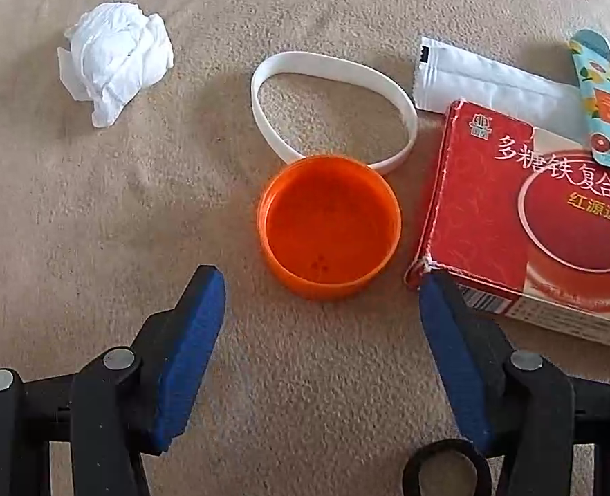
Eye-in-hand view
Of the surface at (224, 86) and the orange lid at (329, 227), which lies nearer to the camera?
the orange lid at (329, 227)
I need to know which of the tan blanket at (153, 230) and the surface at (463, 401) is farther from the camera.
the tan blanket at (153, 230)
Next, the distance between the orange lid at (329, 227) and the tan blanket at (153, 230).
roughly 6 centimeters
Give me the range from the camera to the crumpled tissue at (117, 56).
roughly 15 centimeters
Find the depth of the surface at (113, 245).
roughly 15 centimeters
distance camera the surface at (607, 396)
roughly 7 centimeters
